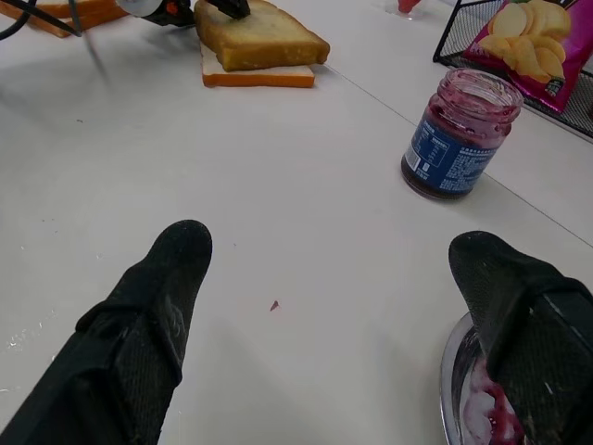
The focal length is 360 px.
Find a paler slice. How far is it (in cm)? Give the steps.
Pixel: (258, 77)
Endpoints: (201, 64), (308, 87)
Apparent size = √((308 - 201)² + (87 - 64)²) = 109 px
Real size ≈ 10.7 cm
Depth = focal length · real size / apparent size = 360 · 10.7 / 109 = 35.3 cm
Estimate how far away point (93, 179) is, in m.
0.236
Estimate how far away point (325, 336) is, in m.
0.189
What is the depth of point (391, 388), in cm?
17.6
